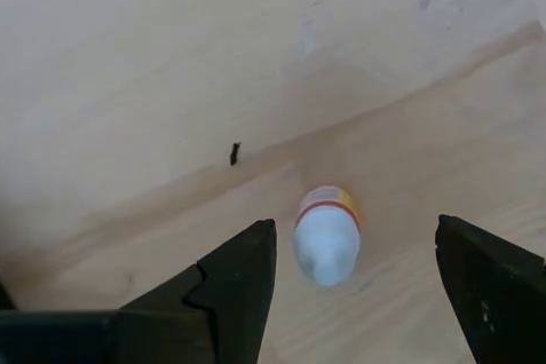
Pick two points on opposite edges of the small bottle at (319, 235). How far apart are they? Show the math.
Real size ~ 1.7 cm
Endpoints: (294, 235), (358, 235)
Size in pixels = 358 - 294 = 64 px
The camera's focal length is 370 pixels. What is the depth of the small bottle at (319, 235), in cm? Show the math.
Distance = focal length * real size / size in pixels = 370 * 1.7 / 64 = 9.8 cm
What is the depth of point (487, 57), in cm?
12.2
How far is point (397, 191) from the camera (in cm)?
12.8
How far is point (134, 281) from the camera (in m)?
0.132
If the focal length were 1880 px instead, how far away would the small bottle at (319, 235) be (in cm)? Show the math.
Distance = focal length * real size / size in pixels = 1880 * 1.7 / 64 = 49.9 cm
